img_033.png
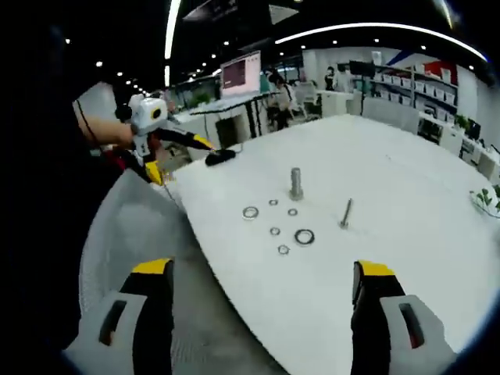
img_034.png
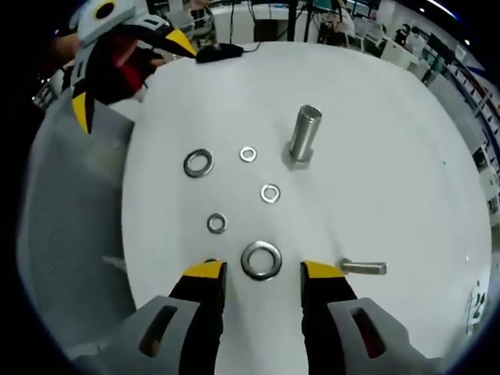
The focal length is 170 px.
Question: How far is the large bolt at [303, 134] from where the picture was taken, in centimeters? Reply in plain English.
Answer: 13 centimeters from the camera.

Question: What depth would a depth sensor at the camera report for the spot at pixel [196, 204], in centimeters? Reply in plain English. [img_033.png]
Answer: That's 37 centimeters.

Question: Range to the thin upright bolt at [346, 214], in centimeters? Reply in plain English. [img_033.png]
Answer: Close to 24 centimeters.

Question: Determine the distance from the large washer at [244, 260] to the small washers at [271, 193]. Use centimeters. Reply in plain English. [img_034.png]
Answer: Roughly 7 centimeters in a straight line.

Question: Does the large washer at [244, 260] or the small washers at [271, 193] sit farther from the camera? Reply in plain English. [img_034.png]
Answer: I'd go with the small washers.

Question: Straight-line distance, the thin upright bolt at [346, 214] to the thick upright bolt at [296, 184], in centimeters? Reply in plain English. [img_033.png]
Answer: I get 11 centimeters.

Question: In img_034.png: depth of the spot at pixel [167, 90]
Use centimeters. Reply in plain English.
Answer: It's about 24 centimeters away.

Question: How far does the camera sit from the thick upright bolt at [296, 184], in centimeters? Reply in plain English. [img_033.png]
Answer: Roughly 31 centimeters from the viewpoint.

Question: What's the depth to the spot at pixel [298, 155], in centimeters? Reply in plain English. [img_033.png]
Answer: About 45 centimeters from the camera.

